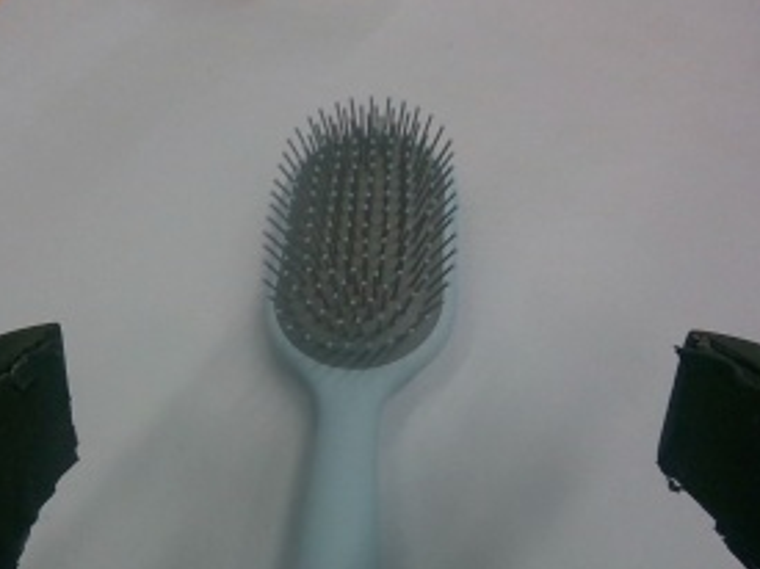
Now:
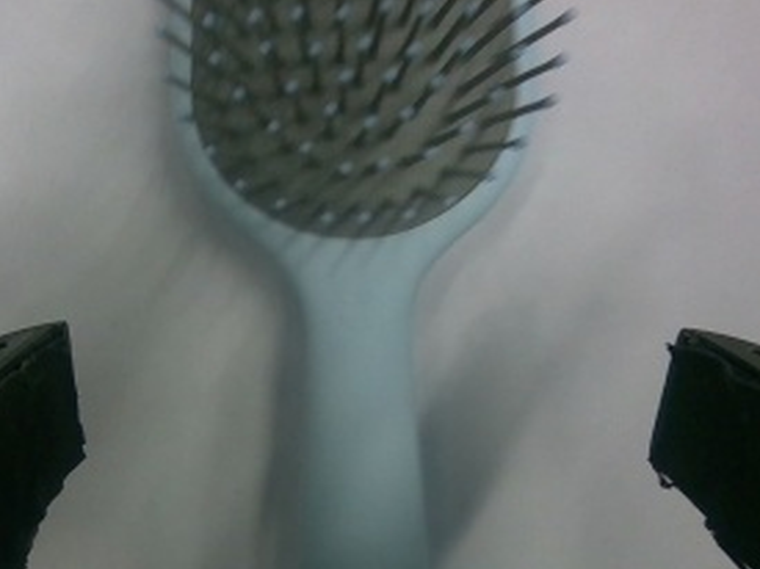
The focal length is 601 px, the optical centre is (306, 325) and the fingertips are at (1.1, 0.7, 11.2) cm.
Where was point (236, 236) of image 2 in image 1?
[286, 373]
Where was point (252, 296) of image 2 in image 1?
[291, 412]
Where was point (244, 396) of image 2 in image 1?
[273, 491]
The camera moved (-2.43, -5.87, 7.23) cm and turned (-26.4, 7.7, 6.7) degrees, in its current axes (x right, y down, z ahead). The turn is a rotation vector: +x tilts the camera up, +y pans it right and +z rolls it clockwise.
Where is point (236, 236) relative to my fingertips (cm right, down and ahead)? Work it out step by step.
In image 1: (286, 373)
Lens distortion: small
Corrected for the turn = (286, 373) rotated by (26.4, -7.7, -6.7) degrees = (187, 91)
Parallax in y = 91 - 236 = -145 px
Pixels from centre = 91 - 325 = -234 px
Depth = (focal length * move down - pixels from centre * move ahead) / parallax = (601 * (-5.87) - (-234) * 7.23) / (-145) = (-3527.87 - (-1691.82)) / (-145) = -1836.05 / (-145) = 12.7 cm
Right of the camera = (x - centre x) * depth / focal length = (236 - 306) * 12.7 / 601 = -1.5 cm
Down from the camera = (y - centre y) * depth / focal length = (236 - 325) * 12.7 / 601 = -1.9 cm
From the fingertips = (right, down, depth) - fingertips = (-1.5, -1.9, 12.7) - (1.1, 0.7, 11.2) = (-2.6, -2.6, 1.5) cm
Between the fingers? no
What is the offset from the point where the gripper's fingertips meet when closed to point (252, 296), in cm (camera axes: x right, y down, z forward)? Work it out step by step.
In image 1: (291, 412)
Lens distortion: small
Corrected for the turn = (291, 412) rotated by (26.4, -7.7, -6.7) degrees = (200, 134)
Parallax in y = 134 - 296 = -162 px
Pixels from centre = 134 - 325 = -191 px
Depth = (focal length * move down - pixels from centre * move ahead) / parallax = (601 * (-5.87) - (-191) * 7.23) / (-162) = (-3527.87 - (-1380.93)) / (-162) = -2146.94 / (-162) = 13.3 cm
Right of the camera = (x - centre x) * depth / focal length = (252 - 306) * 13.3 / 601 = -1.2 cm
Down from the camera = (y - centre y) * depth / focal length = (296 - 325) * 13.3 / 601 = -0.6 cm
From the fingertips = (right, down, depth) - fingertips = (-1.2, -0.6, 13.3) - (1.1, 0.7, 11.2) = (-2.3, -1.3, 2.1) cm
Between the fingers? no
